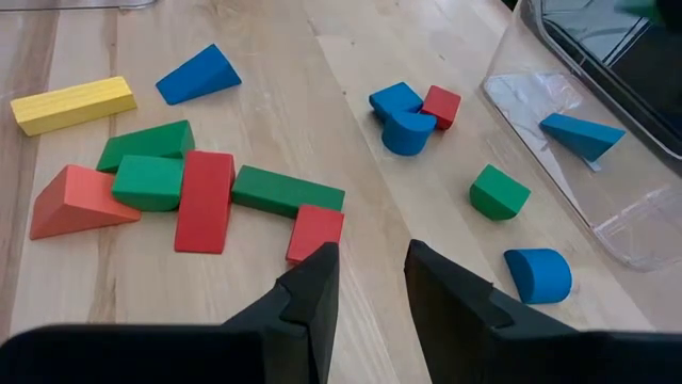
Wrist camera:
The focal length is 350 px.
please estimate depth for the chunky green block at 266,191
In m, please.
0.23 m.

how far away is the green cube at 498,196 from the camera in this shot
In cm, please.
26 cm.

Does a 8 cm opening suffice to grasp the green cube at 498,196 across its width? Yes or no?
Yes.

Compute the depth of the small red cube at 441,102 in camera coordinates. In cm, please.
31 cm.

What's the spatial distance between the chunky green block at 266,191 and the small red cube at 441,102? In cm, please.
17 cm.

